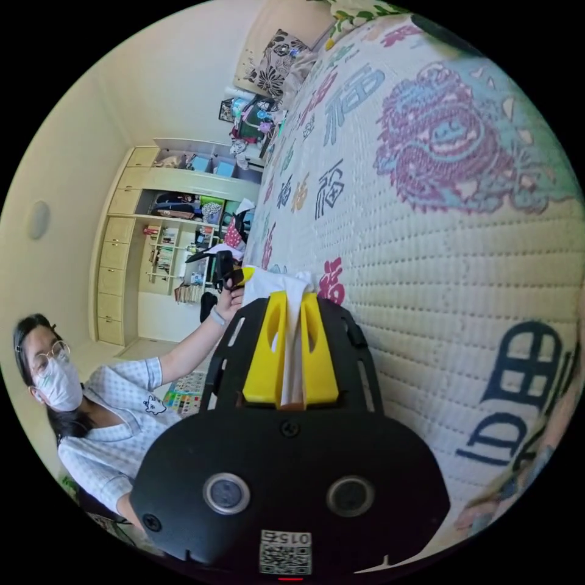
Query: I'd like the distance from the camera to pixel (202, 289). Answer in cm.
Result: 221.4cm
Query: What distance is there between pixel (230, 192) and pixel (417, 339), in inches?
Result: 105.5in
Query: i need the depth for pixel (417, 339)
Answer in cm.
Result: 6.8cm
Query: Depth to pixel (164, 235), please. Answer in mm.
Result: 2179mm
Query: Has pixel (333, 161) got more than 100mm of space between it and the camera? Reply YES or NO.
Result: YES
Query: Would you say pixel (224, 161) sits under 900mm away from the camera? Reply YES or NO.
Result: NO
